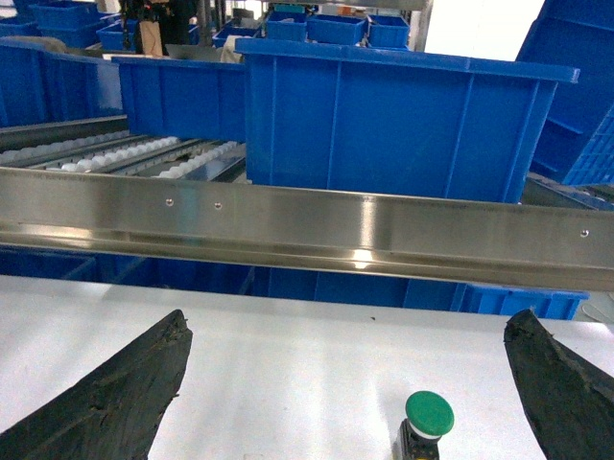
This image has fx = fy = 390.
Prompt: What is the distance that the fingertips are from the green button seen at (428, 414), in centimeters?
Response: 24.2cm

